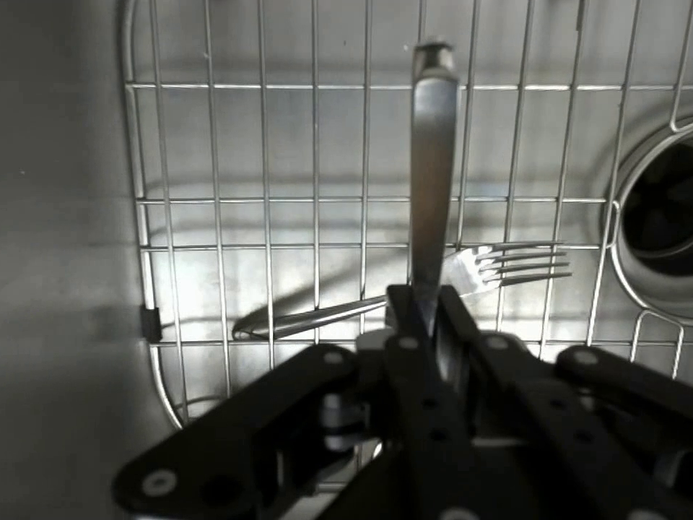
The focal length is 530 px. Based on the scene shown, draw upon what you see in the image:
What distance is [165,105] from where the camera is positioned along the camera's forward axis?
281 millimetres

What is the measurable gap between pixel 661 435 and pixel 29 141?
0.771 ft

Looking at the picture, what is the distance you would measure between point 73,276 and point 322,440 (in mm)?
181

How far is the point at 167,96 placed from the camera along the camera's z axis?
0.28 m

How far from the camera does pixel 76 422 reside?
0.828ft

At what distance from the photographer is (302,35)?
27.5 centimetres

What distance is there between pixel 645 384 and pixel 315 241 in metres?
0.21

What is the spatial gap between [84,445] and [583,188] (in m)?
0.30

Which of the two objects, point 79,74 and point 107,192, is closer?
point 79,74

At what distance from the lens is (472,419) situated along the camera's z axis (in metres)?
0.13

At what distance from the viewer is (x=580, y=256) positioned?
1.054 ft

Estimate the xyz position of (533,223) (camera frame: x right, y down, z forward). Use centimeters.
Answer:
(10.9, -2.1, 31.5)

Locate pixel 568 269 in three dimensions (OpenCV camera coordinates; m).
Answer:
(0.132, 0.006, 0.323)

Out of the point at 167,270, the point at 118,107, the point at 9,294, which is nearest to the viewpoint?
the point at 9,294

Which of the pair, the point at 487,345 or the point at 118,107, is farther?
the point at 118,107

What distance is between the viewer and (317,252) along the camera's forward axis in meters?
0.30

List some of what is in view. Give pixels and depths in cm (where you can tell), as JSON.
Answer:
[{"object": "drain", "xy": [680, 202], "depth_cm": 32.4}, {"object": "fork", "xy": [355, 308], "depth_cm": 31.1}, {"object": "metal utensil", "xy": [434, 159]}]

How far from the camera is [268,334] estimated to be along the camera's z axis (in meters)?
0.32
